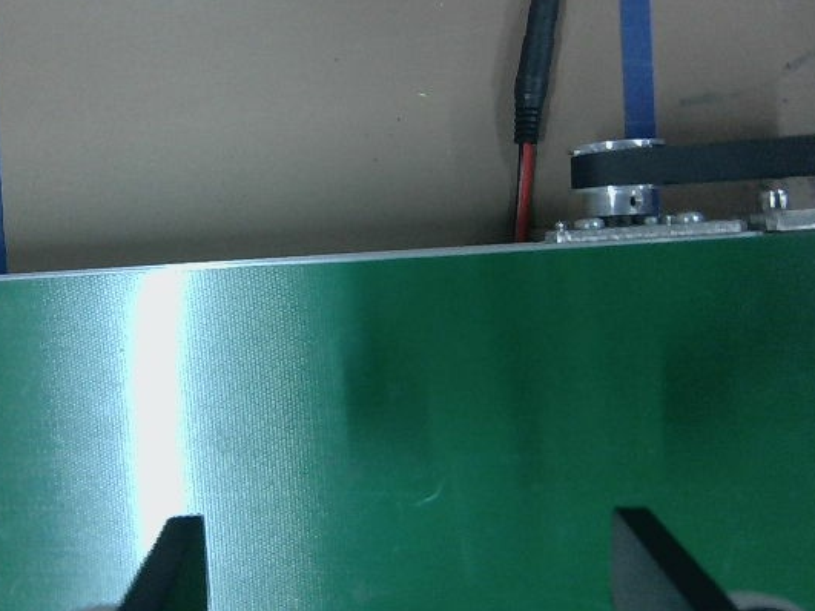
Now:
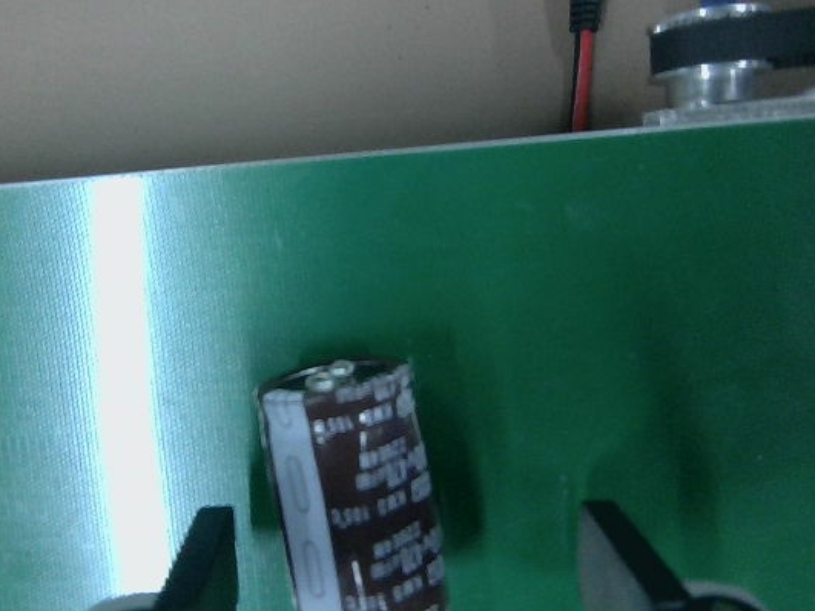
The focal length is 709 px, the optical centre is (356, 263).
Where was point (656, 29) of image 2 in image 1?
[575, 153]
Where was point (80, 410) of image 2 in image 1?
[101, 452]
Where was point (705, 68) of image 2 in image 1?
[611, 188]
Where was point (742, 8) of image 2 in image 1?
[639, 143]
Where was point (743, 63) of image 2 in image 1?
[641, 186]
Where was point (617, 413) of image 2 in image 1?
[525, 469]
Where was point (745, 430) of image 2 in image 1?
[627, 487]
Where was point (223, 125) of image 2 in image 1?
[228, 212]
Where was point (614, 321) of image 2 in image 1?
[522, 395]
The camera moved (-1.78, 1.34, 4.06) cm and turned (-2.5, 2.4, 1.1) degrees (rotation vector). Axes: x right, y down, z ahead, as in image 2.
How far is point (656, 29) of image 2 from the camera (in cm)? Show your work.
Same point in image 1: (575, 153)
Lens distortion: small
Corrected for the turn = (575, 153) rotated by (2.5, -2.4, -1.1) degrees = (542, 119)
Shift in x = 542 - 656 = -114 px
Pixels from centre = 542 - 356 = 186 px
Depth = (focal length * move right - pixels from centre * move ahead) / shift = (709 * (-1.78) - 186 * 4.06) / (-114) = (-1262.02 - 755.16) / (-114) = -2017.18 / (-114) = 17.7 cm
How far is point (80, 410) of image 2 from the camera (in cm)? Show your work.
Same point in image 1: (101, 452)
Lens distortion: small
Corrected for the turn = (101, 452) rotated by (2.5, -2.4, -1.1) degrees = (73, 427)
Shift in y = 427 - 410 = 17 px
Pixels from centre = 427 - 263 = 164 px
Depth = (focal length * move down - pixels from centre * move ahead) / shift = (709 * 1.34 - 164 * 4.06) / 17 = (950.06 - 665.84) / 17 = 284.22 / 17 = 16.7 cm
